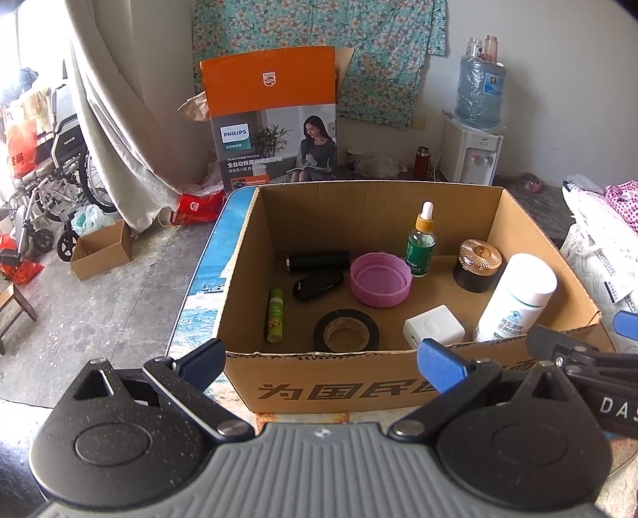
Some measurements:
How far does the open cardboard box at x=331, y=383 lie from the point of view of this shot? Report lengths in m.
Somewhere near 0.197 meters.
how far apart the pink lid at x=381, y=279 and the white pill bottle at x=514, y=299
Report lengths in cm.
They're about 17.1 centimeters apart.
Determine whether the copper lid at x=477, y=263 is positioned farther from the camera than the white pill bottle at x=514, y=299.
Yes.
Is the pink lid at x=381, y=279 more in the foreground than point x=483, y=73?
Yes.
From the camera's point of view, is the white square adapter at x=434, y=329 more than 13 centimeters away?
Yes.
